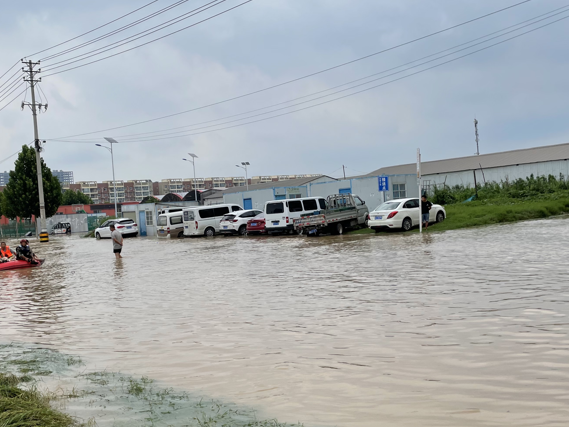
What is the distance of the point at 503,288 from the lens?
12.9 metres

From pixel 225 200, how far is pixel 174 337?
51300 millimetres

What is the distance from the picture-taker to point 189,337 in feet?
33.6

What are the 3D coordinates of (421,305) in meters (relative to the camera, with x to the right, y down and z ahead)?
(2.38, 1.60, 11.71)

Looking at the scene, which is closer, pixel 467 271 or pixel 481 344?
pixel 481 344

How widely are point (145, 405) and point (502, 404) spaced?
137 inches

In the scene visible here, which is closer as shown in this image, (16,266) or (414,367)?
(414,367)

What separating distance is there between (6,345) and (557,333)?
27.1 feet

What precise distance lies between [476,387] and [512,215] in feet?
104

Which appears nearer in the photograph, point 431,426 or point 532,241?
point 431,426

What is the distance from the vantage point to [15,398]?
267 inches

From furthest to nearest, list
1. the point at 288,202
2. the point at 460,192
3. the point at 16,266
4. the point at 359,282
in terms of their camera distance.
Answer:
1. the point at 460,192
2. the point at 288,202
3. the point at 16,266
4. the point at 359,282

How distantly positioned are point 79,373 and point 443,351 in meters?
4.59

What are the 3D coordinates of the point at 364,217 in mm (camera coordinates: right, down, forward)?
(4407, 229, 37266)

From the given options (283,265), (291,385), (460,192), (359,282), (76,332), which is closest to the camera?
(291,385)

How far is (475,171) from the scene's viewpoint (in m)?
61.4

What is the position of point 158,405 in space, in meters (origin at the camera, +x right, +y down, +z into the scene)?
(-1.29, 1.97, 6.76)

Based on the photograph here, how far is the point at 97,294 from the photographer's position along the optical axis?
55.3 ft

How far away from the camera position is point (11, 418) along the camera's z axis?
19.9ft

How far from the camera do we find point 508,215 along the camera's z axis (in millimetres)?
36554

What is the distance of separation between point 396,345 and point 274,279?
8639mm

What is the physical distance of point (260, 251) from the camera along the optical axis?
2741 cm

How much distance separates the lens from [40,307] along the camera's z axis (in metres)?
15.2
